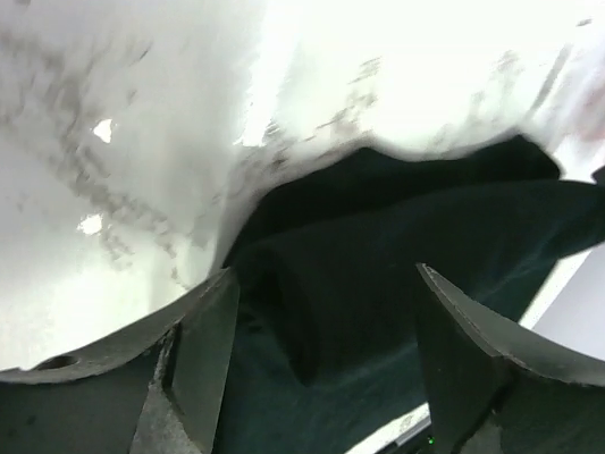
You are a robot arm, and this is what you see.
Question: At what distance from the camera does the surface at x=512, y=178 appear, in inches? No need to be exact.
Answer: about 11 in

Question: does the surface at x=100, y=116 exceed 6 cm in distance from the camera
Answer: yes

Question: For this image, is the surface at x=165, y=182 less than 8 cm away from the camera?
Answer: no

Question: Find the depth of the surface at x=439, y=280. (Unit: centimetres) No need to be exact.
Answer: about 12 cm

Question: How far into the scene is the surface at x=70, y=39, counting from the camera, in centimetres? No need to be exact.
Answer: about 10 cm

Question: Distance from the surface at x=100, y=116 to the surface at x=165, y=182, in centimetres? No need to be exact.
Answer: about 3 cm

